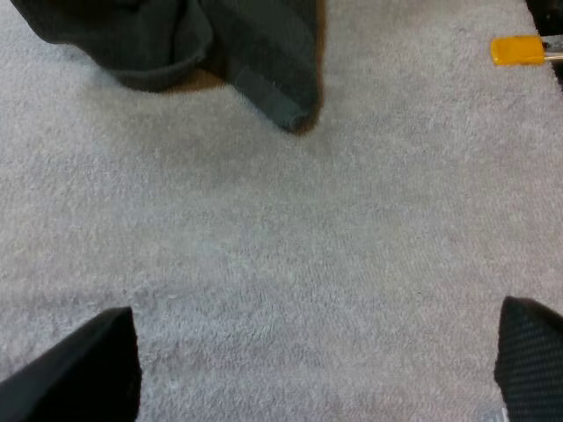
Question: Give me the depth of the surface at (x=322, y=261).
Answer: around 12.1 inches

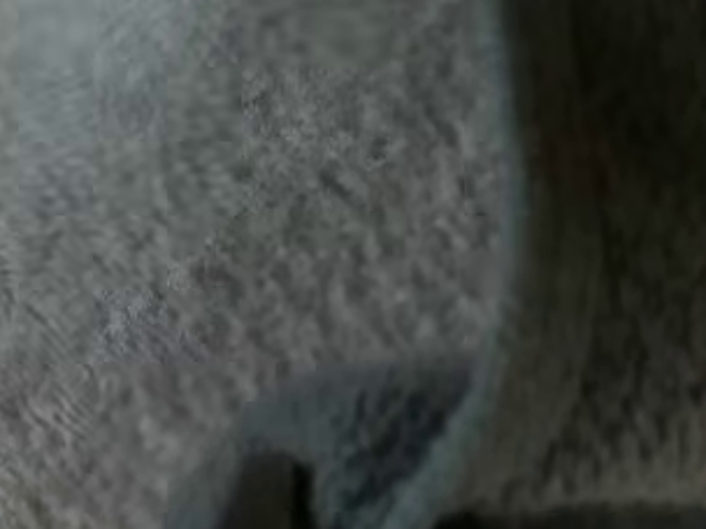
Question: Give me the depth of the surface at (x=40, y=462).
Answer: around 13.0 inches

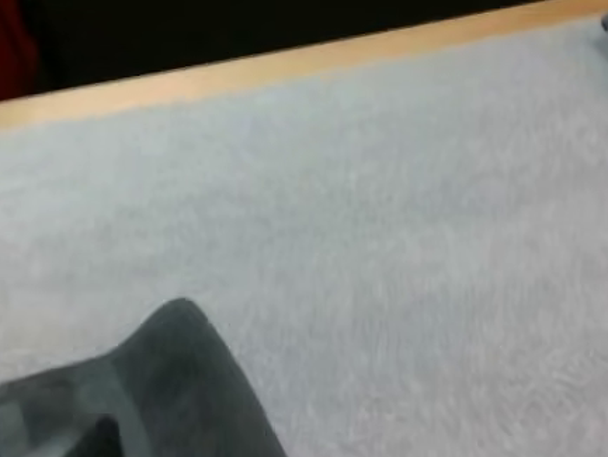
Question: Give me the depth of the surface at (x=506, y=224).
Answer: around 23.4 inches

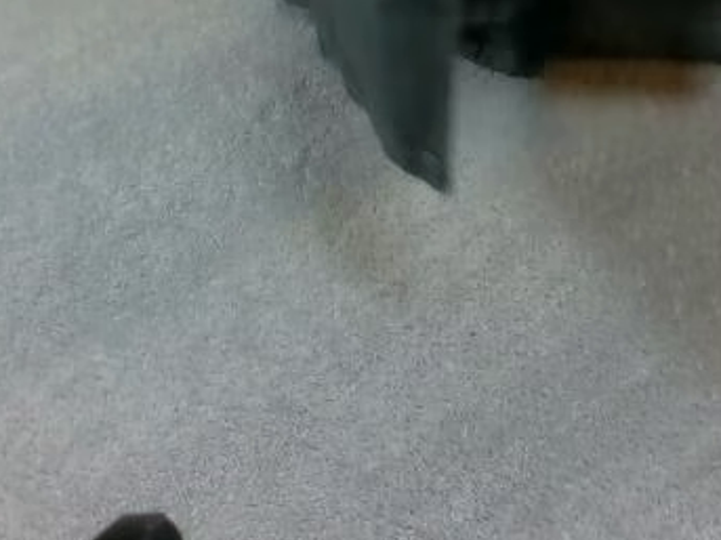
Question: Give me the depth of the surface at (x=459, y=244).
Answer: around 21.8 inches

